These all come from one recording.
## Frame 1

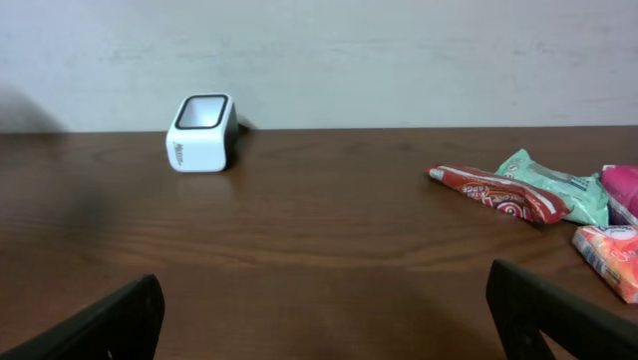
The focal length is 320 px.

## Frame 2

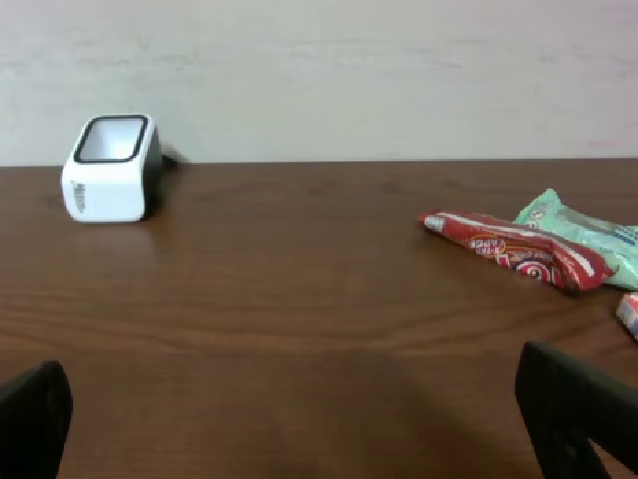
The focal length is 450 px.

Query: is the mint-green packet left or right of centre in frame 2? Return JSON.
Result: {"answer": "right"}
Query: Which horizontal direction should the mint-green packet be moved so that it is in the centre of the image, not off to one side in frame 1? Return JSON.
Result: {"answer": "left"}
